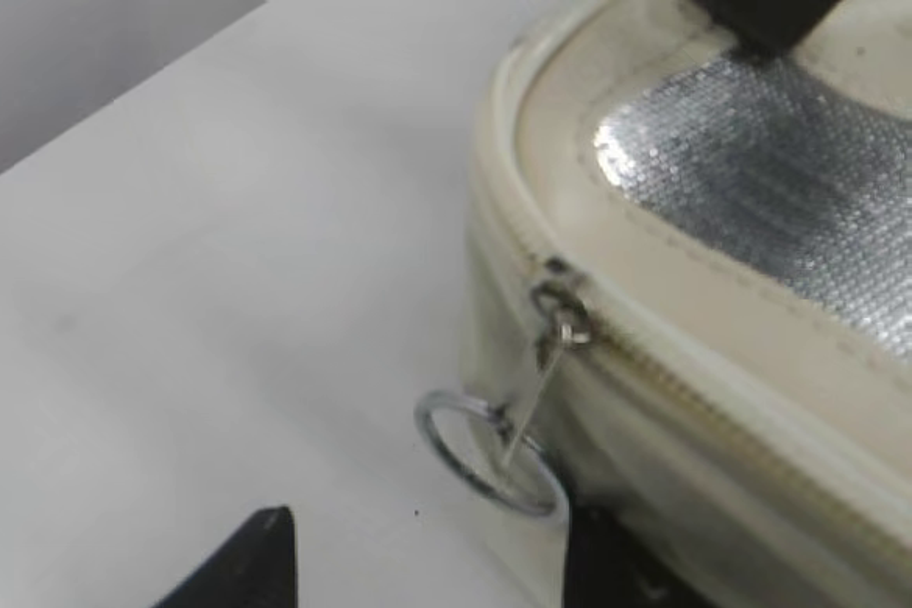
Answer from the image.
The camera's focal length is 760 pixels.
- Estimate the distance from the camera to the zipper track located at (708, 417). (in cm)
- About 8.4 centimeters.
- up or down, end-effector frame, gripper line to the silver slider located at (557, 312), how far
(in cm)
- 4.7 centimeters up.
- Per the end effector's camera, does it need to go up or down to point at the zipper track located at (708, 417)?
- Up.
